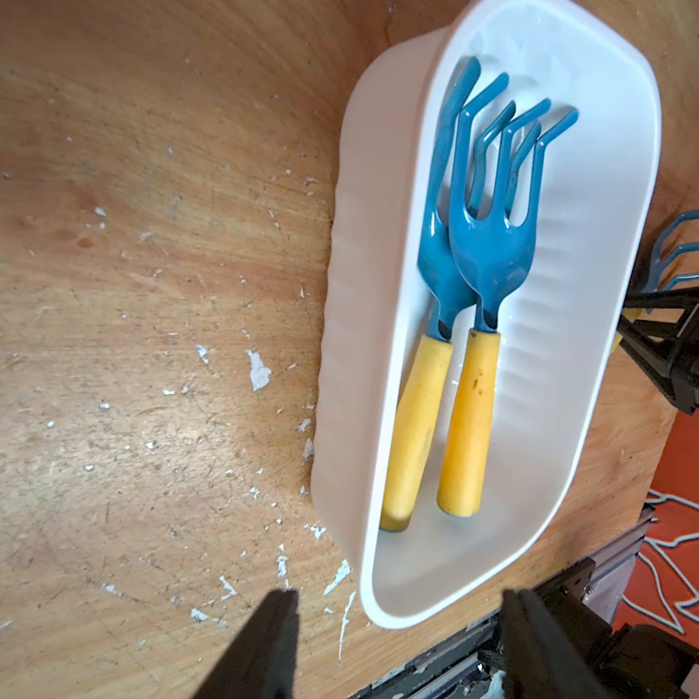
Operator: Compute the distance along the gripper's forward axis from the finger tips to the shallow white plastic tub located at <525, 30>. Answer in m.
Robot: 0.134
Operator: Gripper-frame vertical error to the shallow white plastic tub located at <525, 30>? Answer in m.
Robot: up by 0.109
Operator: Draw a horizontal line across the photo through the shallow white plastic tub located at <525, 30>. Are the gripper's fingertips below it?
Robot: yes
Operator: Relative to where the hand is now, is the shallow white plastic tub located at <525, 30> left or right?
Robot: right
